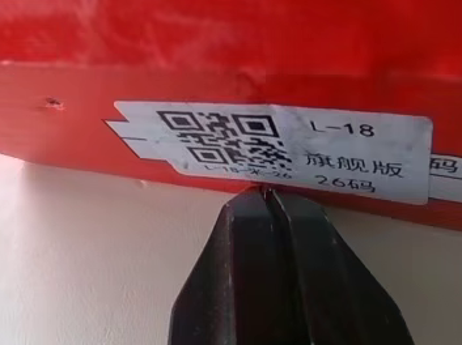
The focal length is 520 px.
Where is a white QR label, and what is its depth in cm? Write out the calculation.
Location: (276, 148)
Edges: (111, 127), (428, 161)
Size in the image = √((428 - 111)² + (161 - 127)²) = 319 px
Physical size ≈ 5.0 cm
Distance = focal length · physical size / size in the image = 520 · 5.0 / 319 = 8.2 cm
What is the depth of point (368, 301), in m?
0.065
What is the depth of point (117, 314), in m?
0.107
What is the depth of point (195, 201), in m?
0.113
